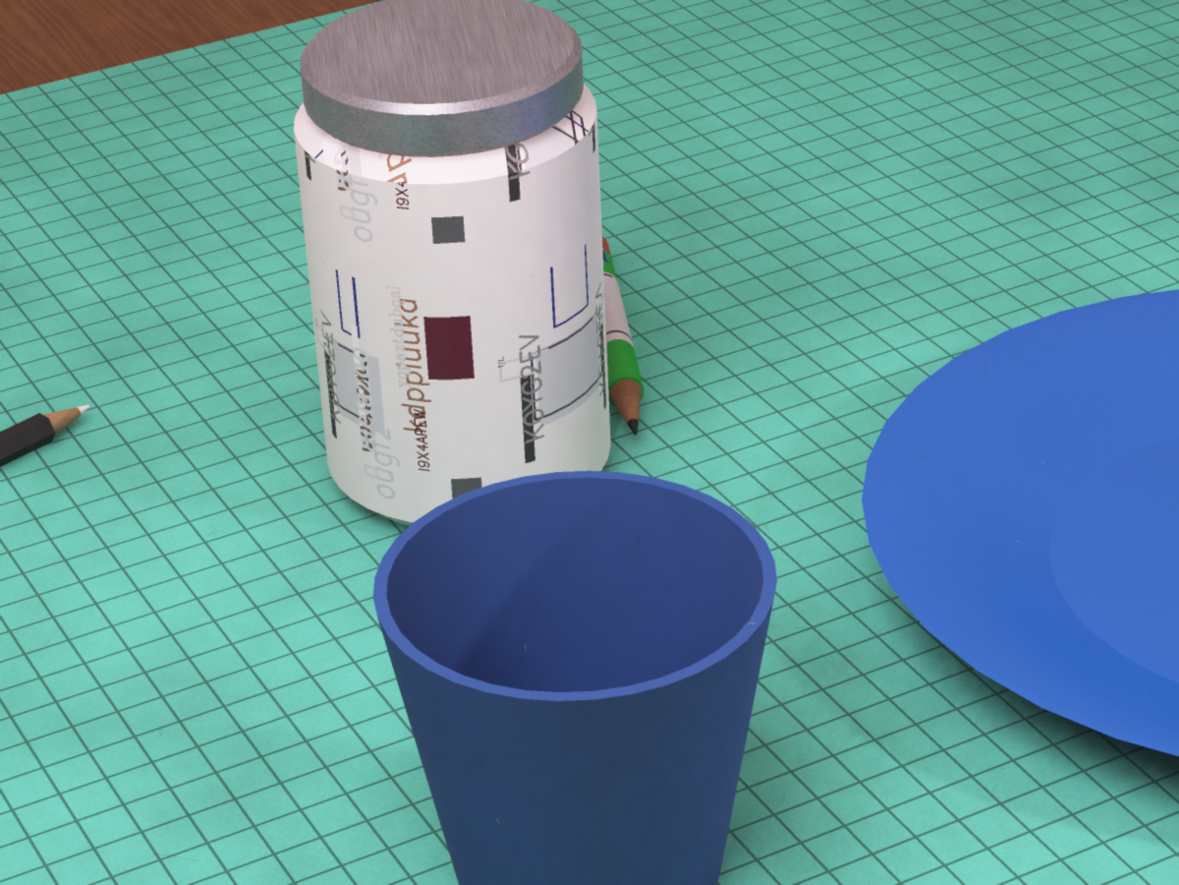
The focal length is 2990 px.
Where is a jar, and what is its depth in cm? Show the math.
Position in the image: (453, 249)
Edge pixels: (309, 271), (601, 242)
Apparent size = sqrt((601 - 309)**2 + (271 - 242)**2) = 293 px
Actual size ~ 7.9 cm
Depth = focal length * actual size / apparent size = 2990 * 7.9 / 293 = 80.6 cm
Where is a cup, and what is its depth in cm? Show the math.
Position in the image: (575, 624)
Edge pixels: (396, 678), (757, 678)
Apparent size = 757 - 396 = 361 px
Actual size ~ 7.9 cm
Depth = focal length * actual size / apparent size = 2990 * 7.9 / 361 = 65.4 cm
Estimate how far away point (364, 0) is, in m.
2.934
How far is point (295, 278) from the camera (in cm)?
95.8
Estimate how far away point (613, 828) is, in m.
0.655
